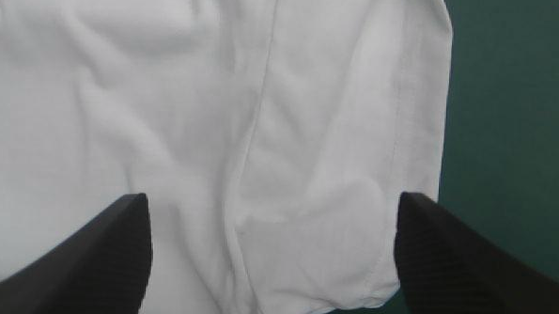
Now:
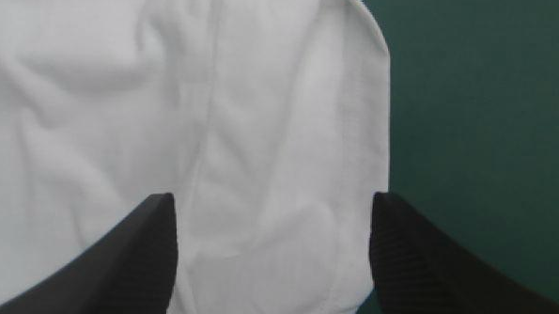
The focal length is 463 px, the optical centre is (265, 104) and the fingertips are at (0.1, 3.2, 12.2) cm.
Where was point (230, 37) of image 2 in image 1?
[291, 3]
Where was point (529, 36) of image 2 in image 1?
out of view
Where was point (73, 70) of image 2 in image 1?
[130, 30]
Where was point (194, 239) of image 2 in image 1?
[245, 202]
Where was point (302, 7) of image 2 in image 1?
out of view
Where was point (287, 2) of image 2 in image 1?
out of view
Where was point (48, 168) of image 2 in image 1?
[103, 126]
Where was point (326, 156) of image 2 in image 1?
[378, 132]
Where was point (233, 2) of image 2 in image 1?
out of view
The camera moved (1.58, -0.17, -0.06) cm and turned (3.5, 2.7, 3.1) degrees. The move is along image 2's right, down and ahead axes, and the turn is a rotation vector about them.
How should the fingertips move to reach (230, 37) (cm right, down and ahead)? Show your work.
In image 1: (291, 3)
Lens distortion: small
With the camera's turn undone = (291, 3) rotated by (-3.5, -2.7, -3.1) degrees = (264, 32)
Parallax in x = 264 − 230 = 34 px
Pixels from centre = 264 − 265 = -1 px
Depth = (focal length × move right − pixels from centre × move ahead) / parallax = (463 × 1.58 − (-1) × (-0.06)) / 34 = (731.54 − 0.06) / 34 = 731.48 / 34 = 21.5 cm
Right of the camera = (x − centre x) × depth / focal length = (230 − 265) × 21.5 / 463 = -1.6 cm
Down from the camera = (y − centre y) × depth / focal length = (37 − 104) × 21.5 / 463 = -3.1 cm
From the fingertips = (right, down, depth) − fingertips = (-1.6, -3.1, 21.5) − (0.1, 3.2, 12.2) = (-1.7, -6.3, 9.3) cm
Between the fingers? no
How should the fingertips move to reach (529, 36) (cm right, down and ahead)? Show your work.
In image 1: out of view, so can't triangulate
Depth ≈ 21.3 cm
Right of the camera = (x − centre x) × depth / focal length = (529 − 265) × 21.3 / 463 = 12.1 cm
Down from the camera = (y − centre y) × depth / focal length = (36 − 104) × 21.3 / 463 = -3.1 cm
From the fingertips = (right, down, depth) − fingertips = (12.1, -3.1, 21.3) − (0.1, 3.2, 12.2) = (12.0, -6.3, 9.1) cm
Between the fingers? no
